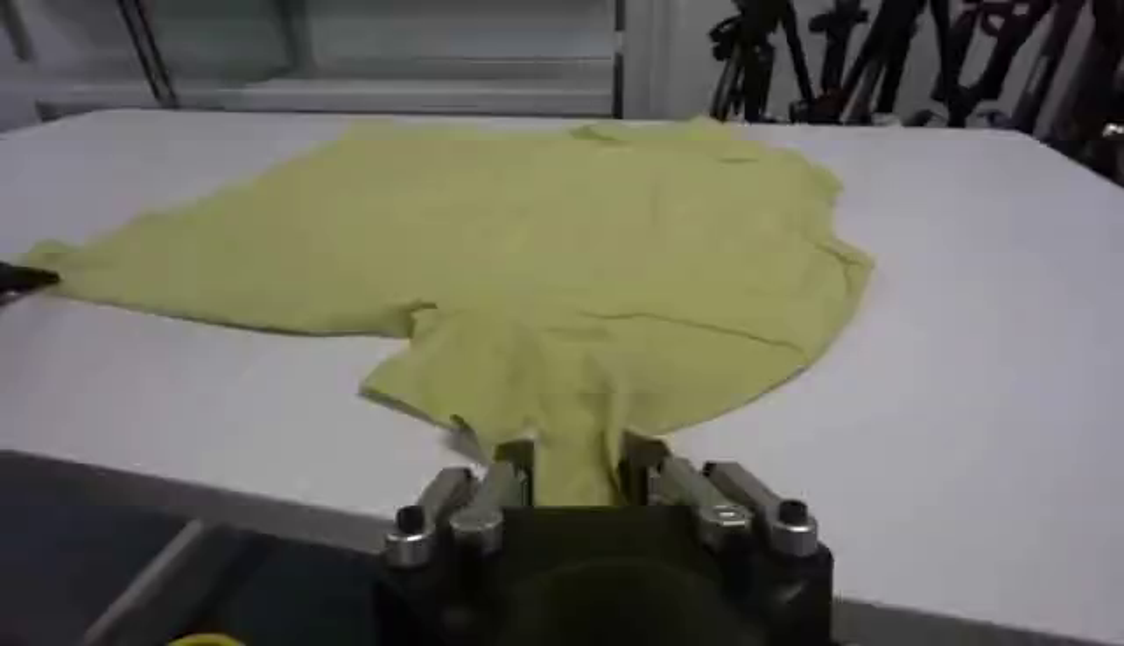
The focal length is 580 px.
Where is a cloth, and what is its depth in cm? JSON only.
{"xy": [610, 272], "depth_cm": 32.7}
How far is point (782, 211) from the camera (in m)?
0.38
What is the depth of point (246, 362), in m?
0.27
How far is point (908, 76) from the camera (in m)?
1.17
